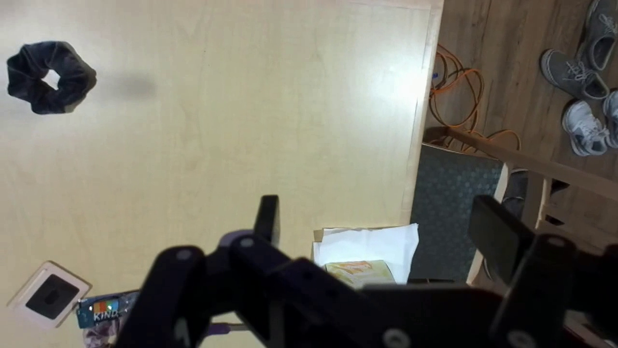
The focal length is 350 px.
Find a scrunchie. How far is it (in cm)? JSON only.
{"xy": [75, 79], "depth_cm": 50.2}
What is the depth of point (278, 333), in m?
0.099
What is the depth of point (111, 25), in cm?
50.2
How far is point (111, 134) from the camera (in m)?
0.545
